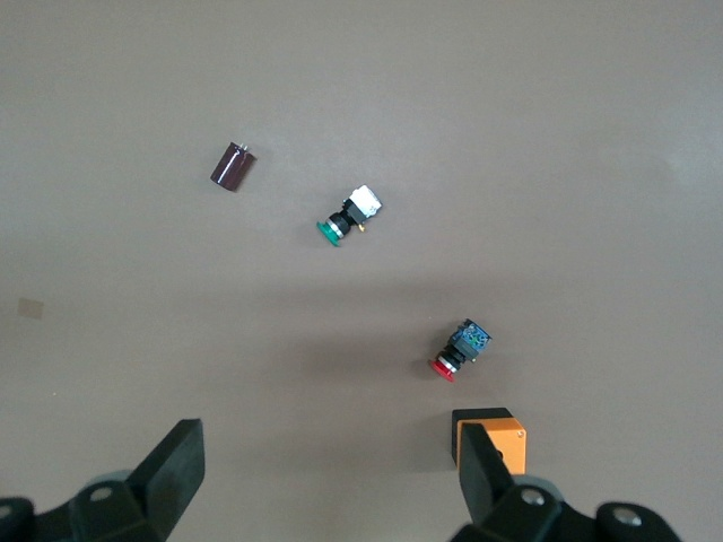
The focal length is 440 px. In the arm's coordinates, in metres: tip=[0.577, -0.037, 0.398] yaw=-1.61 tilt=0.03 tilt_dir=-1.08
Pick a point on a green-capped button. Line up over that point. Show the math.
Green-capped button: pixel (347, 218)
Where the gripper would land: (345, 287)
Offset right in the image: about 0.004 m
Offset up in the image: about 0.088 m
Image right, in the arm's axes = (cos(yaw), sin(yaw)) = (cos(-1.61), sin(-1.61)) = (-0.039, -0.999)
Image up, in the arm's axes = (-sin(yaw), cos(yaw)) = (0.999, -0.039)
Move = offset right * image right + offset up * image up = 0.004 * (-0.039, -0.999) + 0.088 * (0.999, -0.039) = (0.088, -0.007) m
Target = tip + move = (0.577, -0.037) + (0.088, -0.007) = (0.665, -0.044) m
Distance to move = sqrt(0.088^2 + (-0.007)^2) = 0.088 m
Lined up to begin with (within 0.02 m)? 0.088 >= 0.02, so no
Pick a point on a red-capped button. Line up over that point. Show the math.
Red-capped button: pixel (459, 349)
Where the gripper would land: (345, 287)
Offset right in the image: about 0.142 m
Offset up in the image: about -0.077 m
Image right, in the arm's axes = (cos(yaw), sin(yaw)) = (cos(-1.61), sin(-1.61)) = (-0.039, -0.999)
Image up, in the arm's axes = (-sin(yaw), cos(yaw)) = (0.999, -0.039)
Move = offset right * image right + offset up * image up = 0.142 * (-0.039, -0.999) + (-0.077) * (0.999, -0.039) = (-0.082, -0.139) m
Target = tip + move = (0.577, -0.037) + (-0.082, -0.139) = (0.495, -0.176) m
Distance to move = sqrt((-0.082)^2 + (-0.139)^2) = 0.161 m
Lined up to begin with (within 0.02 m)? 0.161 >= 0.02, so no
